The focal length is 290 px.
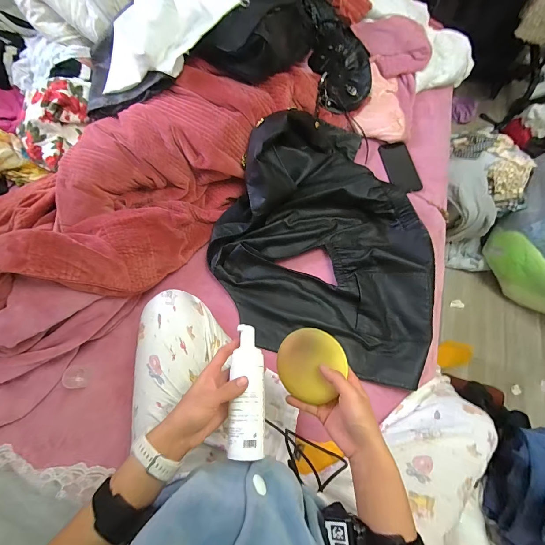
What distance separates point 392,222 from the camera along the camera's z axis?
72.5cm

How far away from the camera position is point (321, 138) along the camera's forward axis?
0.78 m

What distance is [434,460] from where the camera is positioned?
487mm

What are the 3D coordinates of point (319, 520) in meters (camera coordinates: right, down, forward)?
(0.053, 0.291, 0.349)

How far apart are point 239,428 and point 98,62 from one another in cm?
101.3

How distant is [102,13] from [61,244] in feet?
2.38

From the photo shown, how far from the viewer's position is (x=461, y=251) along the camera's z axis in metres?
1.18

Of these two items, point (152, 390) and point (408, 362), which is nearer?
point (152, 390)

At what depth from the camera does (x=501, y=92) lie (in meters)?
1.59

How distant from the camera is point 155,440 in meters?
0.34

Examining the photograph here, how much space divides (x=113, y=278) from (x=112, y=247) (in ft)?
0.20

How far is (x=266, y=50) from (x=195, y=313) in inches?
24.91

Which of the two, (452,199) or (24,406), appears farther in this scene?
(452,199)

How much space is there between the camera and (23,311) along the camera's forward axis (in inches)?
18.61

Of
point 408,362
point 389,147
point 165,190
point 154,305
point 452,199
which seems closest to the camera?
point 154,305

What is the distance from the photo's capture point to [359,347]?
2.088 feet

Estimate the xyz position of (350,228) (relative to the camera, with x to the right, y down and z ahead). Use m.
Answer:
(0.194, -0.112, 0.726)

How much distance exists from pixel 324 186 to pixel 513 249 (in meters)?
0.78

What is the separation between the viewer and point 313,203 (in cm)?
73.3

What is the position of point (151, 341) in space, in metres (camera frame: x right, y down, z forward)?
(-0.220, 0.123, 0.505)

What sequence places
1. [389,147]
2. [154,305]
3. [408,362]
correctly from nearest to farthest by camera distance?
1. [154,305]
2. [408,362]
3. [389,147]

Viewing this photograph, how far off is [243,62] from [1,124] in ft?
2.34
